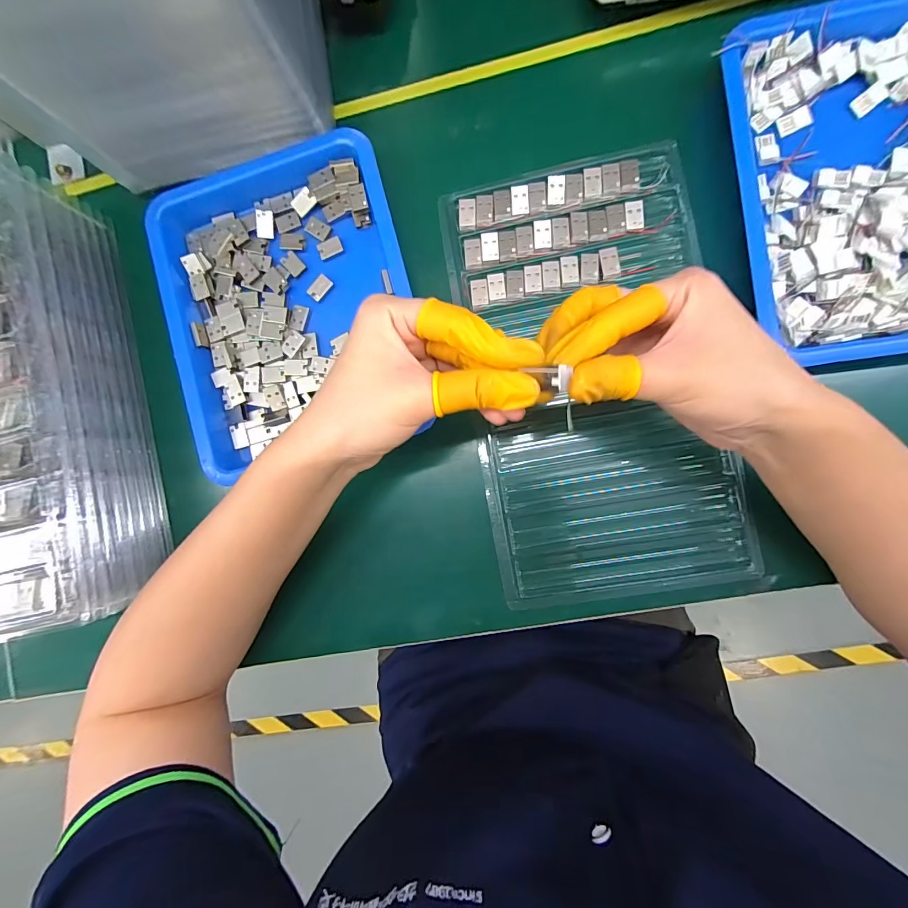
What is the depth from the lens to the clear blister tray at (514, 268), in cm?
27.4
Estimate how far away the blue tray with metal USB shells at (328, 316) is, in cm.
29.0
